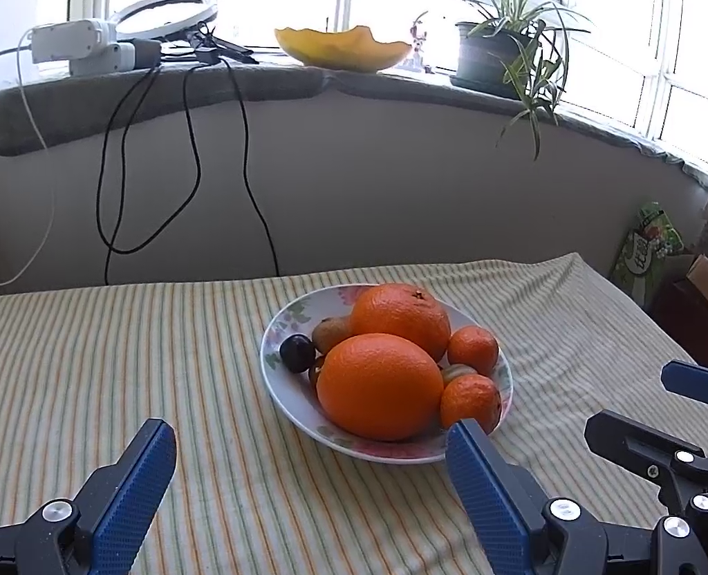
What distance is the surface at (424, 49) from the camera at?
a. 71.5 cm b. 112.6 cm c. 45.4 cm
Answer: b. 112.6 cm
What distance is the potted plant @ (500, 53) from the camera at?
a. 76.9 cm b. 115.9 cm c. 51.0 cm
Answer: c. 51.0 cm
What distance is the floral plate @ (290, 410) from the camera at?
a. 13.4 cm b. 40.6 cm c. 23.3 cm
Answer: c. 23.3 cm
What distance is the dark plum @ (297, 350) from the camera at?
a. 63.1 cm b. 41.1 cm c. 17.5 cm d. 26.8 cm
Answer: d. 26.8 cm
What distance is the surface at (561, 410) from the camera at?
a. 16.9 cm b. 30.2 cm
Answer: b. 30.2 cm
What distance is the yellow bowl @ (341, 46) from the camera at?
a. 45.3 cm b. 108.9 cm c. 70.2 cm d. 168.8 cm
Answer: a. 45.3 cm
